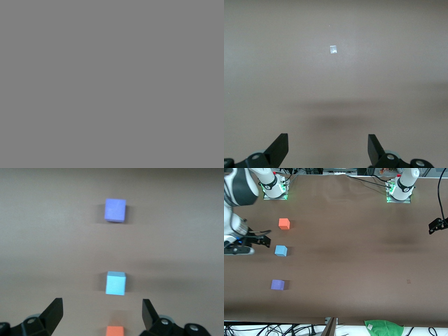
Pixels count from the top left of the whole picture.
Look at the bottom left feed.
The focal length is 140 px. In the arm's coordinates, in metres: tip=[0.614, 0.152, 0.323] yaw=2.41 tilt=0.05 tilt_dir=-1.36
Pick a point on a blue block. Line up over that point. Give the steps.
Blue block: pixel (115, 283)
Spot straight below the gripper: (112, 261)
Error right in the image ≈ 0.010 m
Error up in the image ≈ -0.062 m
Image right, in the arm's axes = (cos(yaw), sin(yaw)) = (cos(2.41), sin(2.41)) = (-0.744, 0.668)
Image up, in the arm's axes = (-sin(yaw), cos(yaw)) = (-0.668, -0.744)
Move = error right * image right + error up * image up = 0.010 * (-0.744, 0.668) + (-0.062) * (-0.668, -0.744) = (0.034, 0.053) m
Goal = tip + move = (0.614, 0.152) + (0.034, 0.053) = (0.648, 0.205) m
Distance to move = sqrt(0.034^2 + 0.053^2) = 0.063 m
Lined up already (within 0.02 m)? 0.063 >= 0.02, so no
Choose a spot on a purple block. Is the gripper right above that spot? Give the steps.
Purple block: pixel (114, 210)
Spot straight below the gripper: (112, 261)
Error right in the image ≈ 0.012 m
Error up in the image ≈ 0.165 m
Image right, in the arm's axes = (cos(yaw), sin(yaw)) = (cos(2.41), sin(2.41)) = (-0.744, 0.668)
Image up, in the arm's axes = (-sin(yaw), cos(yaw)) = (-0.668, -0.744)
Move = error right * image right + error up * image up = 0.012 * (-0.744, 0.668) + 0.165 * (-0.668, -0.744) = (-0.119, -0.115) m
Goal = tip + move = (0.614, 0.152) + (-0.119, -0.115) = (0.495, 0.037) m
Distance to move = sqrt((-0.119)^2 + (-0.115)^2) = 0.165 m
Lined up (within 0.02 m)? 0.165 >= 0.02, so no
